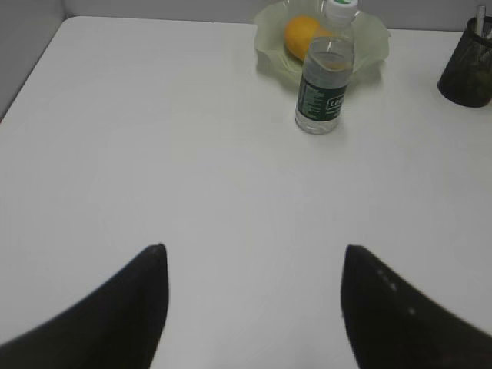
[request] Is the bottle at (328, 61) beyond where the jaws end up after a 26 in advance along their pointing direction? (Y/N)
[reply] N
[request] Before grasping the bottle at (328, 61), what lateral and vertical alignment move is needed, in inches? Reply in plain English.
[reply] Shift 3.5 in right and 1.4 in up.
